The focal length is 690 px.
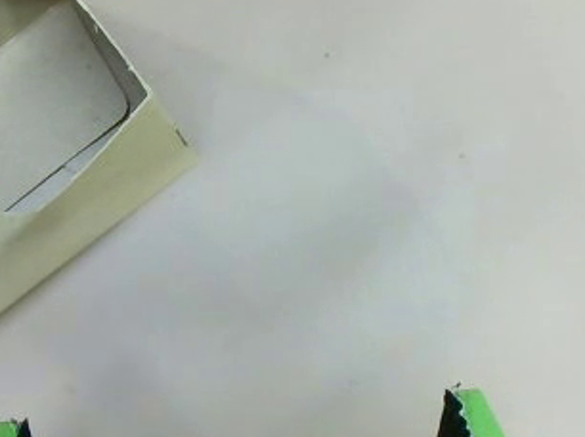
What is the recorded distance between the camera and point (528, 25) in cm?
24.6

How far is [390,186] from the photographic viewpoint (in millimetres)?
239

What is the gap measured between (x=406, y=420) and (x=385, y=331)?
0.032 m

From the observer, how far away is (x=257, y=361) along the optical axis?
0.764 feet

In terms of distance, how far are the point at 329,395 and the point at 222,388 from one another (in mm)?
37

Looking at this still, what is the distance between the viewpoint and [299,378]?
0.233m

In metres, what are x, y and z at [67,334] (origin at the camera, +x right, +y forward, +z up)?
(-0.079, 0.234, -0.041)

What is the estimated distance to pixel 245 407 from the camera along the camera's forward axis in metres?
0.231

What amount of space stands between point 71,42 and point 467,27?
146mm

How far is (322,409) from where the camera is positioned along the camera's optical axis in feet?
0.759

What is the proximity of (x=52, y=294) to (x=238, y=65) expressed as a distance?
0.105 meters

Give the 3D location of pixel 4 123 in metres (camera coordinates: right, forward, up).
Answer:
(-0.106, 0.241, 0.037)

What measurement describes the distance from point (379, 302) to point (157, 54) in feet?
0.387

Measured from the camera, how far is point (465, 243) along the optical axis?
0.237 m

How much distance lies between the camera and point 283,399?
232 millimetres

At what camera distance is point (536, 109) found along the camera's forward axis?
24.2 cm

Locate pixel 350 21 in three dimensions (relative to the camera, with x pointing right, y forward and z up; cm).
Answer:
(2.2, 24.5, 7.1)

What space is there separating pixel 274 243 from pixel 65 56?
104 millimetres
